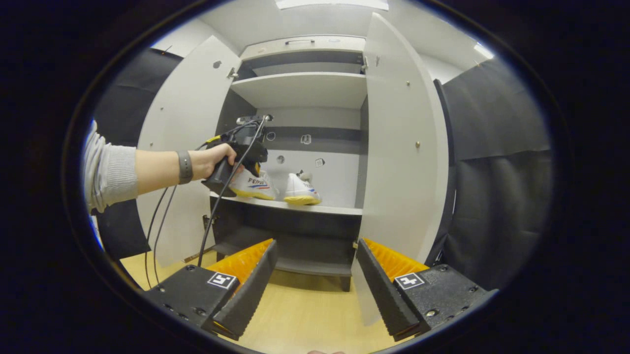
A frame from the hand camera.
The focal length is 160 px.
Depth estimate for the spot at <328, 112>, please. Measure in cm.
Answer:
Maybe 63.8 cm.
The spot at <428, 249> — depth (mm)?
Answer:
Its depth is about 107 mm.
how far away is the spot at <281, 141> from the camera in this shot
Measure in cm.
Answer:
It's roughly 66.7 cm from the lens.
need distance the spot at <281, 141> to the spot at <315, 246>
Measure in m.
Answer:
About 0.509 m.
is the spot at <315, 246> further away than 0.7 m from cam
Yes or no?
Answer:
No
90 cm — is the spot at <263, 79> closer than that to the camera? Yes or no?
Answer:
Yes
